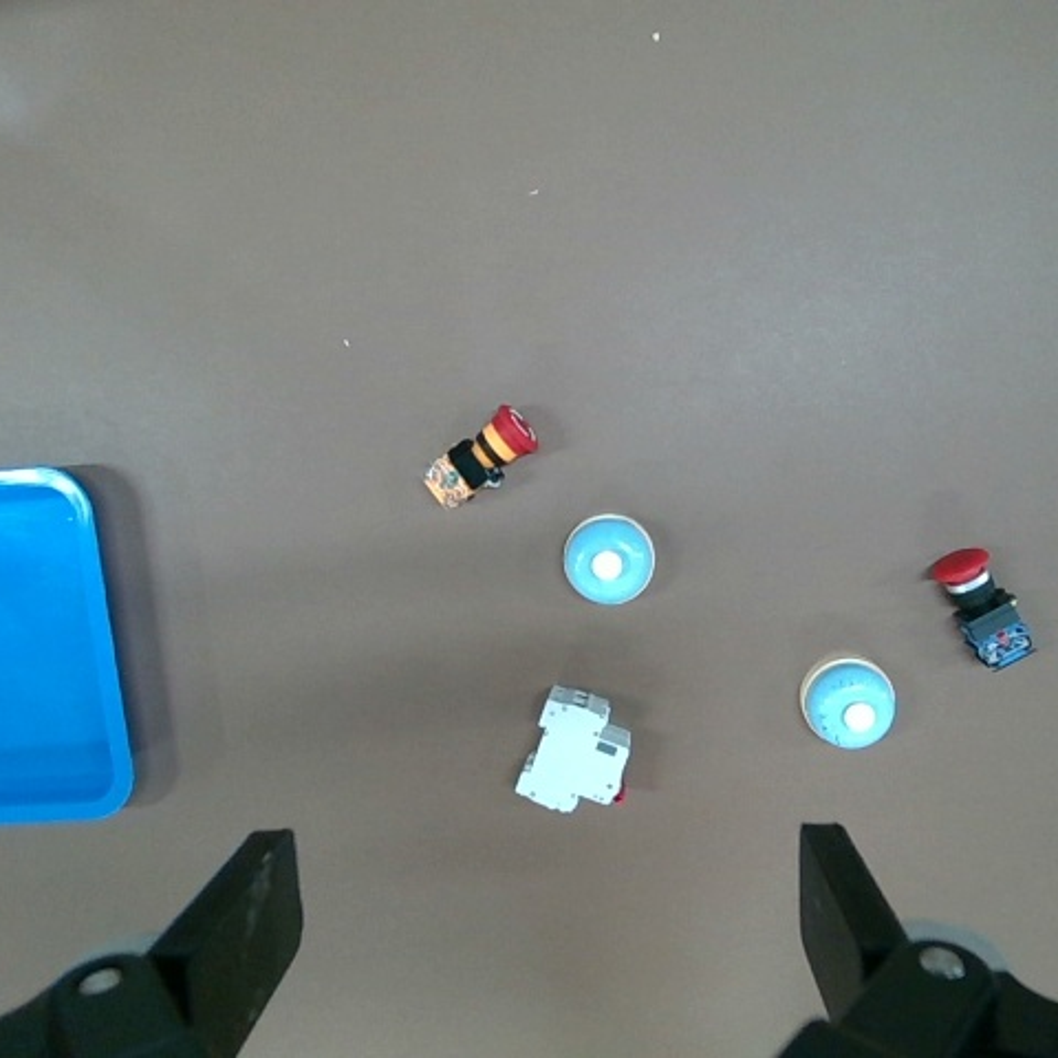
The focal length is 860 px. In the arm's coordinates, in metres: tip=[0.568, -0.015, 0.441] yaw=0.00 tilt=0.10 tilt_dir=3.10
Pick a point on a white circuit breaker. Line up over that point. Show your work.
White circuit breaker: at (578, 761)
Spot straight below the gripper: (641, 552)
Offset right in the picture: about -0.045 m
Offset up in the picture: about -0.145 m
Picture right, in the arm's axes = (cos(yaw), sin(yaw)) = (cos(0.00), sin(0.00)) = (1.000, 0.000)
Picture up, in the arm's axes = (-sin(yaw), cos(yaw)) = (0.000, 1.000)
Move = offset right * picture right + offset up * picture up = -0.045 * (1.000, 0.000) + (-0.145) * (0.000, 1.000) = (-0.045, -0.145) m
Target = tip + move = (0.568, -0.015) + (-0.045, -0.145) = (0.523, -0.160) m
Distance to move = sqrt((-0.045)^2 + (-0.145)^2) = 0.152 m
Lined up before moving (within 0.02 m)? 0.152 >= 0.02, so no
